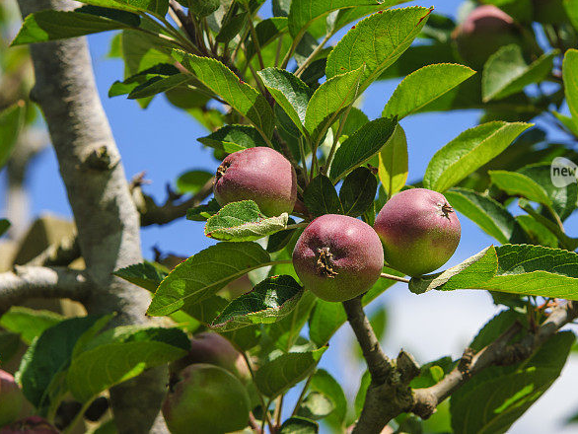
| longest side of the apple cluster at (x=340, y=236) | 9.9 cm. |
| true width of the unripe green apple at (x=337, y=257) | 3.5 cm. |
